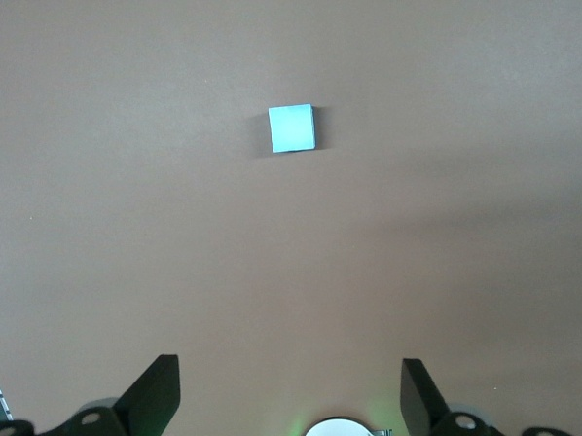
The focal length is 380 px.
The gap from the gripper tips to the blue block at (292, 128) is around 422 mm.
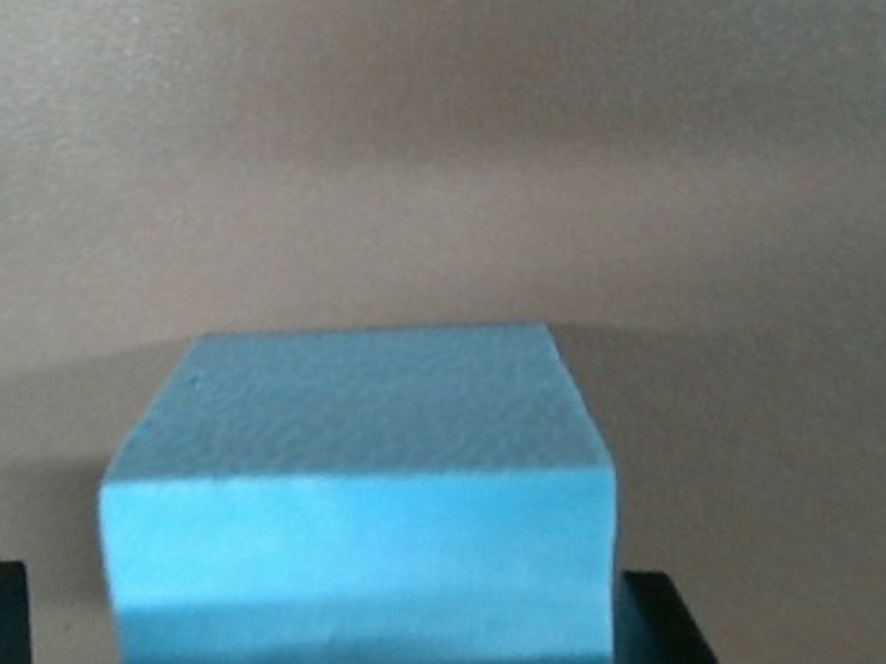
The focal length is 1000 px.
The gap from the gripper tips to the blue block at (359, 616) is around 58 mm.
